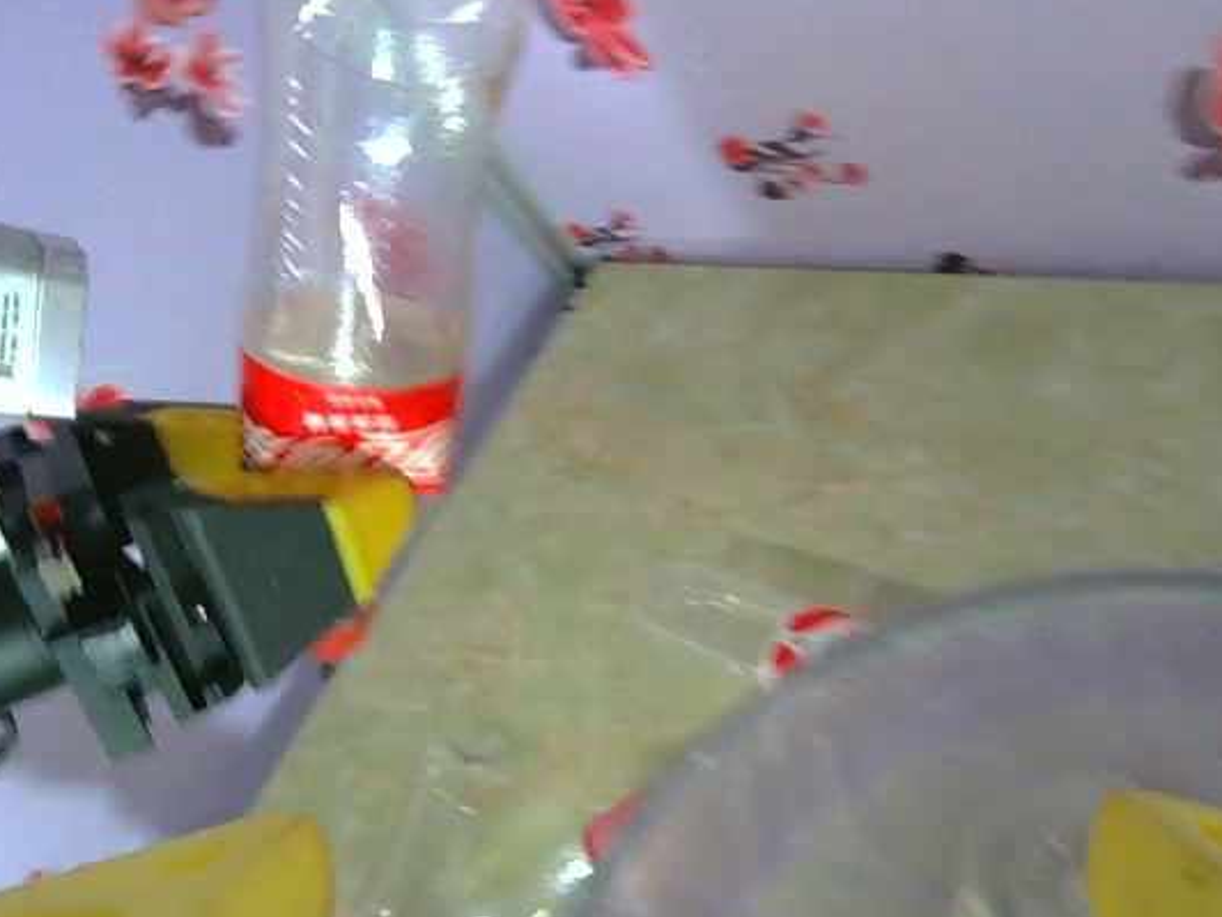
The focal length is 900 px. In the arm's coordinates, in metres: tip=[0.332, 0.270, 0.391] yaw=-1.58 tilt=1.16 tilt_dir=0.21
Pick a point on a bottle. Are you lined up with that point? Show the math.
Bottle: at (387, 40)
Where the gripper would land if lowered vertically: below the picture
Error right in the picture ≈ -0.066 m
Error up in the picture ≈ 0.193 m
Picture right, in the arm's axes = (cos(yaw), sin(yaw)) = (cos(-1.58), sin(-1.58)) = (-0.009, -1.000)
Picture up, in the arm's axes = (-sin(yaw), cos(yaw)) = (1.000, -0.009)
Move = error right * picture right + error up * picture up = -0.066 * (-0.009, -1.000) + 0.193 * (1.000, -0.009) = (0.194, 0.064) m
Target = tip + move = (0.332, 0.270) + (0.194, 0.064) = (0.526, 0.334) m
Distance to move = sqrt(0.194^2 + 0.064^2) = 0.204 m
Lined up (within 0.02 m)? 0.204 >= 0.02, so no
